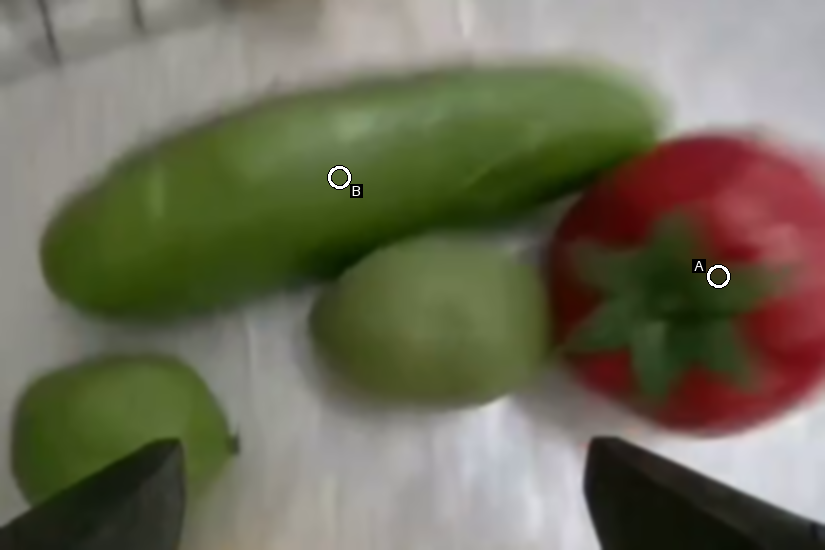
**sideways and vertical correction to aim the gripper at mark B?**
0.007 m to the left and 0.041 m up, then it's aligned.

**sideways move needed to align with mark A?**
About 0.070 m to the right.

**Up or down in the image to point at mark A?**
Up.

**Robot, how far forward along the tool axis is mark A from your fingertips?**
I'd say 0.036 m.

